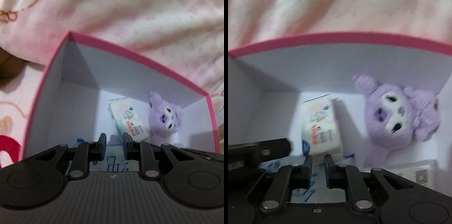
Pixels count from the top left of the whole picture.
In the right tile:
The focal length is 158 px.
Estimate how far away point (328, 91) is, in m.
0.23
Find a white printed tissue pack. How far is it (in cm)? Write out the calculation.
Location: (320, 131)
Edge pixels: (301, 128), (337, 124)
Apparent size = √((337 - 301)² + (128 - 124)²) = 36 px
Actual size ≈ 4.2 cm
Depth = focal length · actual size / apparent size = 158 · 4.2 / 36 = 18.4 cm
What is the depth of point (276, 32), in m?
0.17
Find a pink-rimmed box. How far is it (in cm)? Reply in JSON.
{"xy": [340, 36], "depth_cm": 14.1}
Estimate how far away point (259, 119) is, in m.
0.25
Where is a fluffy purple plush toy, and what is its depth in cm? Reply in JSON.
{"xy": [399, 116], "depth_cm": 15.9}
